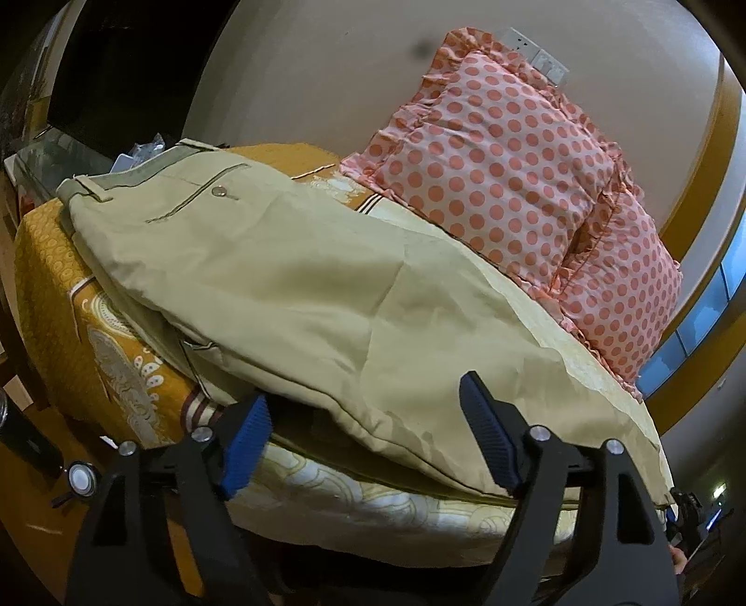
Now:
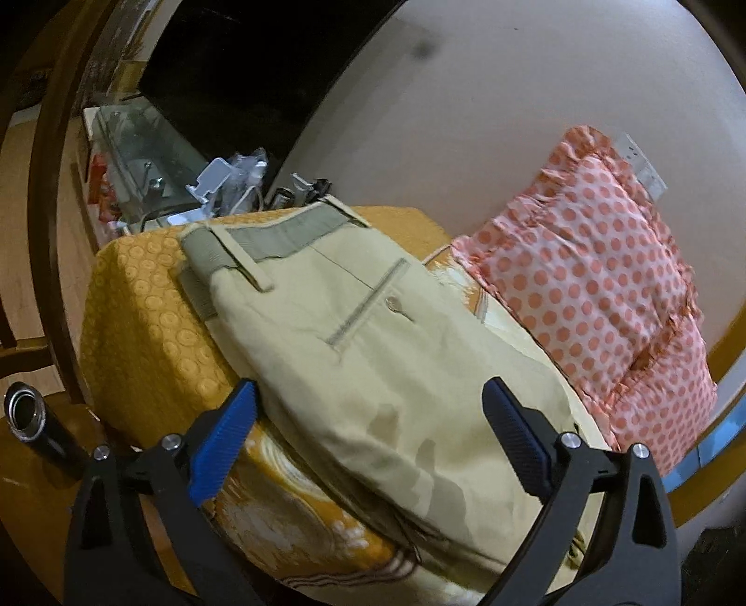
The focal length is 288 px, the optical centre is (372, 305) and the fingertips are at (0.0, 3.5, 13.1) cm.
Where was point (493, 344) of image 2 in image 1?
[347, 215]
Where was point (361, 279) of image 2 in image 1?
[194, 182]
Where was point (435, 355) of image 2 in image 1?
[255, 218]
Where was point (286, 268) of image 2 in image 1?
[134, 191]
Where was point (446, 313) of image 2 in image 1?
[281, 191]
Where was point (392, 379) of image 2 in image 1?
[199, 239]
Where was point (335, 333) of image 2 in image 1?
[159, 217]
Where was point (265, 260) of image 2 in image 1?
[114, 188]
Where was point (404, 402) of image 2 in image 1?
[206, 250]
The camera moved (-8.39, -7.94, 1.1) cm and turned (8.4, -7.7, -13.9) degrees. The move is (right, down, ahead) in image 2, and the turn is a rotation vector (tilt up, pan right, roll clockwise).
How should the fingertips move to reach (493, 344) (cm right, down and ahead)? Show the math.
Match in image 1: (347, 215)
Lens distortion: too large to triangulate
Depth by eye ≈ 24.3 cm
Right of the camera ≈ 11.0 cm
Down from the camera ≈ 3.6 cm
Offset = (right, down, depth) - fingertips = (11.0, 3.6, 24.3) - (0.0, 3.5, 13.1) = (11.0, 0.1, 11.2) cm
Between the fingers? no
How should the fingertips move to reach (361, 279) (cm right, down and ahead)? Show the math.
Match in image 1: (194, 182)
Lens distortion: too large to triangulate
Depth by eye ≈ 20.1 cm
Right of the camera = (x - centre x) · depth / focal length = (361 - 372) · 20.1 / 288 = -0.8 cm
Down from the camera = (y - centre y) · depth / focal length = (279 - 305) · 20.1 / 288 = -1.8 cm
Offset = (right, down, depth) - fingertips = (-0.8, -1.8, 20.1) - (0.0, 3.5, 13.1) = (-0.8, -5.3, 7.0) cm
Between the fingers? no
